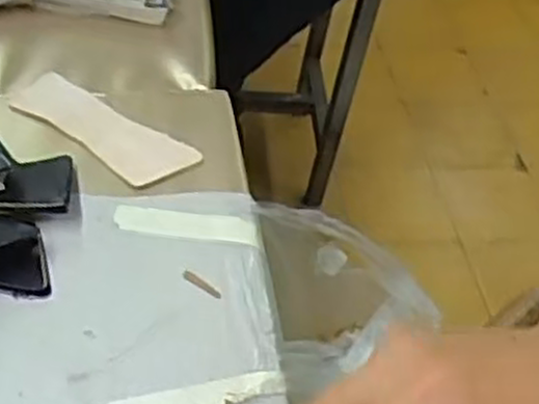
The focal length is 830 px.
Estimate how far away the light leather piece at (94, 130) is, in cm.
55.3
